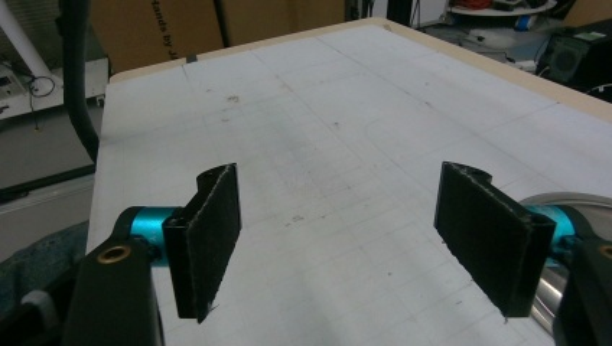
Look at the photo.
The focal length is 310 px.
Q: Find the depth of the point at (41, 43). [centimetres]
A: I'd say 213.9 centimetres.
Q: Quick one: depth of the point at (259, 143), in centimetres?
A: Maybe 34.4 centimetres.
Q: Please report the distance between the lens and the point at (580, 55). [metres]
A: Depth: 1.282 metres.
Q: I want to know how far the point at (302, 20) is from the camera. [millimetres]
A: I'd estimate 1953 millimetres.
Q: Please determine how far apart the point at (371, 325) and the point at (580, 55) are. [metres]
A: approx 1.649 metres
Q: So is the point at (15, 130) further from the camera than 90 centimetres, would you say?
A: Yes.
